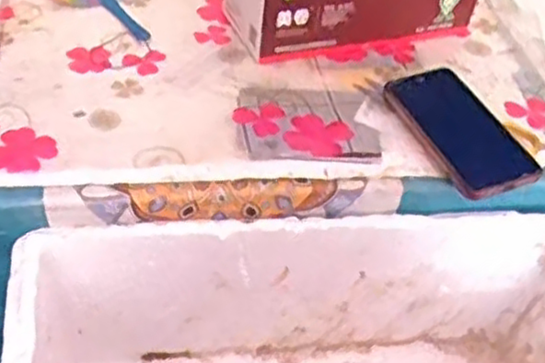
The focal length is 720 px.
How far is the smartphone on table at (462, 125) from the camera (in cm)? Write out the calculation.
Edges: (404, 76), (510, 190)
True size ≈ 14.6 cm
Size in pixels = sqrt((510 - 404)^2 + (190 - 76)^2) = 156 px
Depth = focal length * true size / size in pixels = 720 * 14.6 / 156 = 67.4 cm
